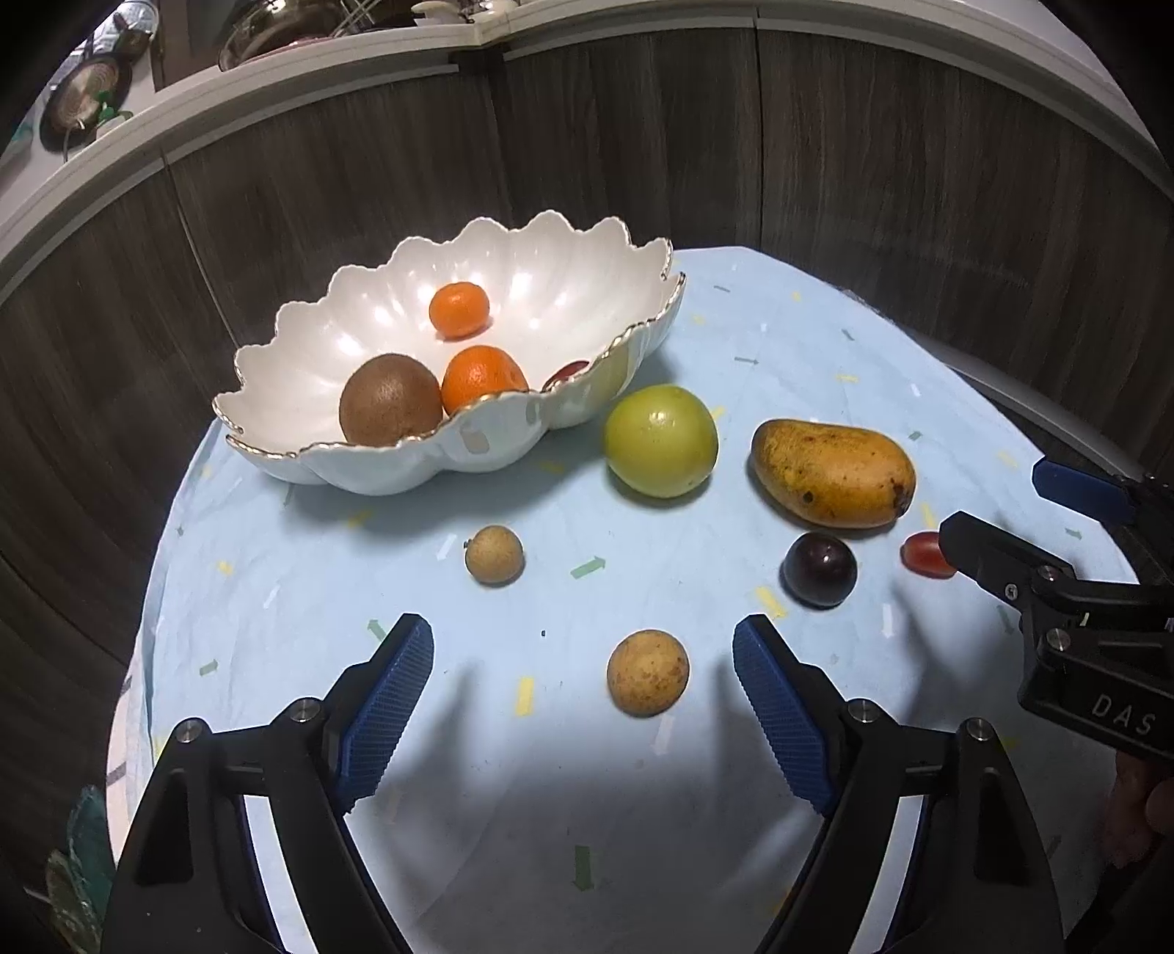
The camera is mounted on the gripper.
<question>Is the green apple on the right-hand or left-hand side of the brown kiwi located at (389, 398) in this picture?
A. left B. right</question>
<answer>B</answer>
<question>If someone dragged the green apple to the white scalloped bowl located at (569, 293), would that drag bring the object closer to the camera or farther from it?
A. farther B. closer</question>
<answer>A</answer>
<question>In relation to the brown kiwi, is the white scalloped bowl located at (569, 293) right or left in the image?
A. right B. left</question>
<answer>A</answer>
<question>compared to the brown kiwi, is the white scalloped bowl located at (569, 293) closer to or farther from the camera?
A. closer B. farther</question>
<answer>B</answer>
